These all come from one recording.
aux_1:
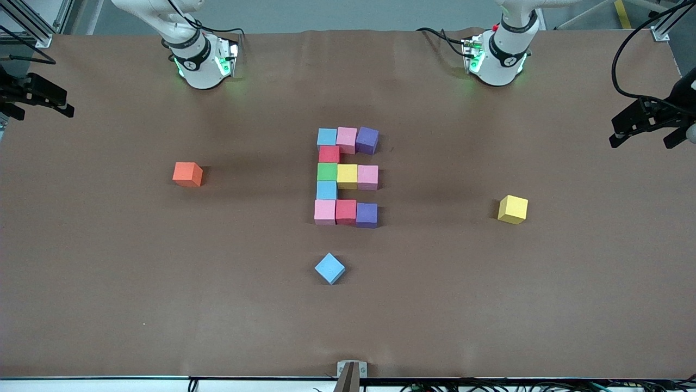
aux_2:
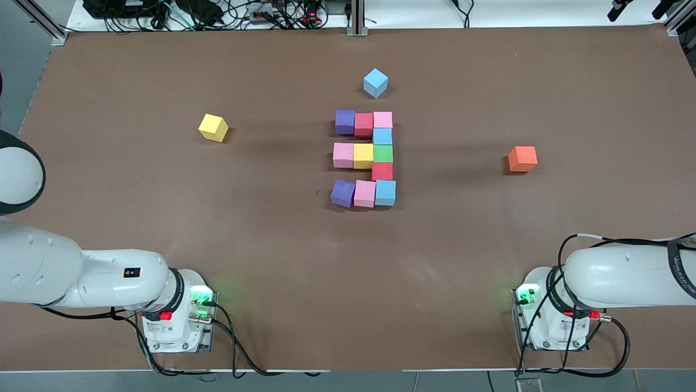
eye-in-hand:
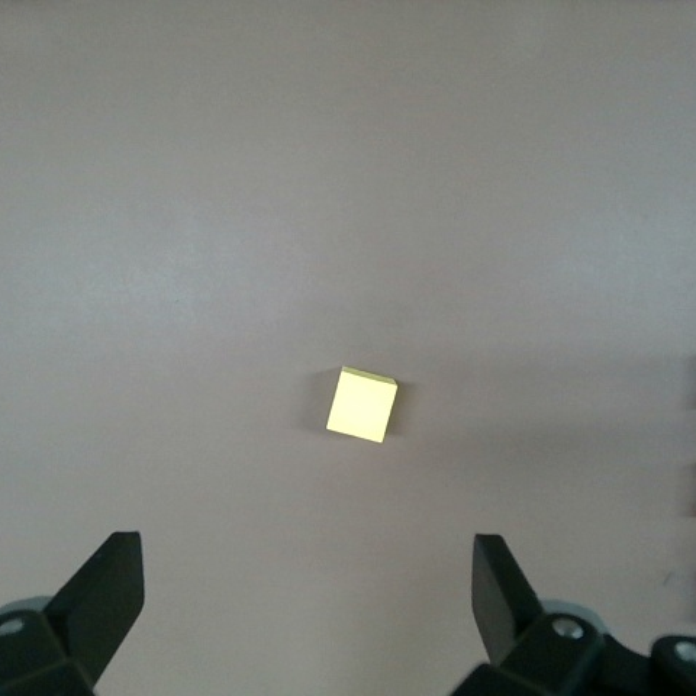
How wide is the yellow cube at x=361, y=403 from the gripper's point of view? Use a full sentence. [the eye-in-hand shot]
The width across the yellow cube at x=361, y=403 works out to 60 millimetres.
